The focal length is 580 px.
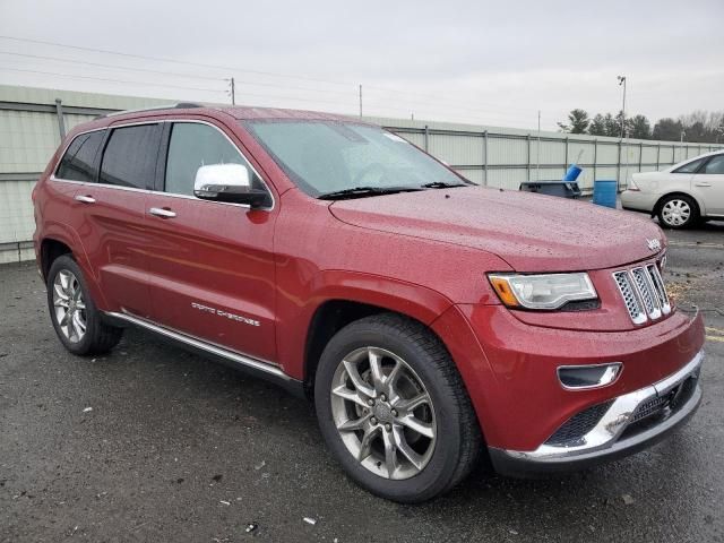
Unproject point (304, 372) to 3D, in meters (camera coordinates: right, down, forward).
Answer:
(-0.28, 0.50, 2.87)

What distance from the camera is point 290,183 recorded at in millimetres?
2941

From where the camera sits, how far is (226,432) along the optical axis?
10.9 ft

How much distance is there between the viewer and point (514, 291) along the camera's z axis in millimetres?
2182

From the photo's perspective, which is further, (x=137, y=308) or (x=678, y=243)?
(x=678, y=243)

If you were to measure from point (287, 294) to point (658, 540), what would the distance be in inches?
74.3

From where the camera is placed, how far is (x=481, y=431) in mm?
2338

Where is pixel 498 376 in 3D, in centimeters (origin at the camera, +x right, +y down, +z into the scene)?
(51, 39, 215)

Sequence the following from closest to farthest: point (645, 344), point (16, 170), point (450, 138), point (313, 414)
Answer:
point (645, 344) < point (313, 414) < point (16, 170) < point (450, 138)

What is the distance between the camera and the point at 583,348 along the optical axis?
2.10 metres

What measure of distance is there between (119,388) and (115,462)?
1065 mm

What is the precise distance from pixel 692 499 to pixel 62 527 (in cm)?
275

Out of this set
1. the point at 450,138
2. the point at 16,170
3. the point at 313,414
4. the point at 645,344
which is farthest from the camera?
the point at 450,138

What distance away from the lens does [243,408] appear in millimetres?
3623

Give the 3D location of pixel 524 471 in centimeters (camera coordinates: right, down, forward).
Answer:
(62, 76, 221)

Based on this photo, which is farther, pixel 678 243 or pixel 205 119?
pixel 678 243

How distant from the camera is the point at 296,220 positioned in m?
2.80

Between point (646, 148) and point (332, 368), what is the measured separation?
110 feet

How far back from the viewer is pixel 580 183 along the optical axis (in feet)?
84.5

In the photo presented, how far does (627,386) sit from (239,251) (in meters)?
1.91

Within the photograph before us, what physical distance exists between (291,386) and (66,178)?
285cm

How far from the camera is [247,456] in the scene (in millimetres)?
3047
